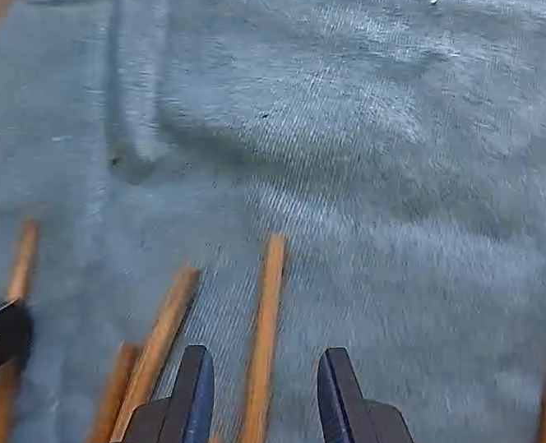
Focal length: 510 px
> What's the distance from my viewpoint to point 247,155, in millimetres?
~178 mm
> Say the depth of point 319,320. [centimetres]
~15.2 cm
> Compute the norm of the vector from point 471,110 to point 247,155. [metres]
~0.081 m
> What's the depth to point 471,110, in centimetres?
~16.5 cm
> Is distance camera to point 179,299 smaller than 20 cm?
yes
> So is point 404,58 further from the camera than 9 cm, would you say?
yes
